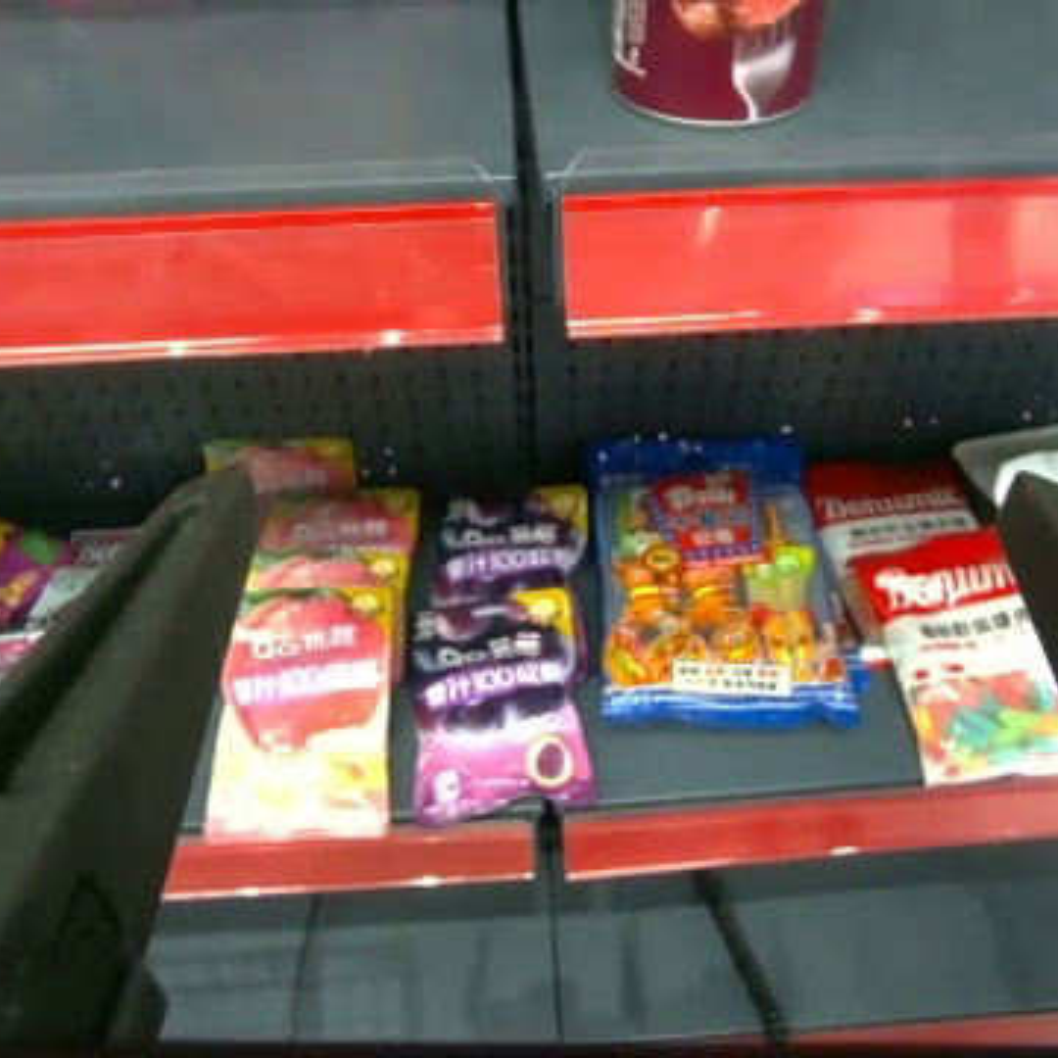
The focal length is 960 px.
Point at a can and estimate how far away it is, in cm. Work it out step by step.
Pixel: (718, 57)
Edge pixels: (615, 63), (815, 63)
Size in pixels = 815 − 615 = 200 px
Actual size ≈ 6.0 cm
Depth = focal length × actual size / size in pixels = 960 × 6.0 / 200 = 28.8 cm
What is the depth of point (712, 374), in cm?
70.8
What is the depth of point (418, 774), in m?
0.59
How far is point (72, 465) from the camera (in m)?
0.73
